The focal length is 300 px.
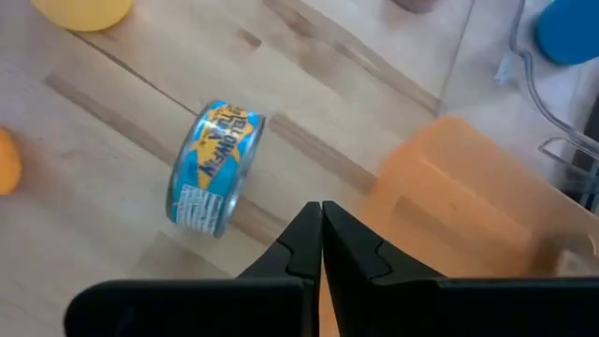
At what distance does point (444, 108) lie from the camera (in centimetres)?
29.0

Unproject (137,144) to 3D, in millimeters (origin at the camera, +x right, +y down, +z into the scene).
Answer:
(-123, -16, 232)

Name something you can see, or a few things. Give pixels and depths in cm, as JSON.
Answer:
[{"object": "orange tray", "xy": [449, 206], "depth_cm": 27.6}, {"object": "blue-labelled can", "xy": [215, 168], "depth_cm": 15.9}]

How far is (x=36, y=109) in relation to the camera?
222 millimetres

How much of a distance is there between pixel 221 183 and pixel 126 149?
11.7cm

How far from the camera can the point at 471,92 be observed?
0.981ft

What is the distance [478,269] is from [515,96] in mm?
178

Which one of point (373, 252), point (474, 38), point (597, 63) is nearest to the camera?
point (373, 252)

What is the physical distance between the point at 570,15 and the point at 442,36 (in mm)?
116

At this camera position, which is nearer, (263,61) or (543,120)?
(263,61)

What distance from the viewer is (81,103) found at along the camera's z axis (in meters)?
0.23

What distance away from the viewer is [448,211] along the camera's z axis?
0.902 ft

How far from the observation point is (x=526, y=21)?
325 millimetres

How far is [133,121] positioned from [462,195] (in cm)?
29.0

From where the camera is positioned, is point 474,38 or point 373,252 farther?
point 474,38

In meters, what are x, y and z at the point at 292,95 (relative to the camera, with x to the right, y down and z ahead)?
(-0.005, -0.061, 0.263)

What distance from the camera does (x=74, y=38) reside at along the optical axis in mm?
234

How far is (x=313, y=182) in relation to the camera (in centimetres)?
25.5
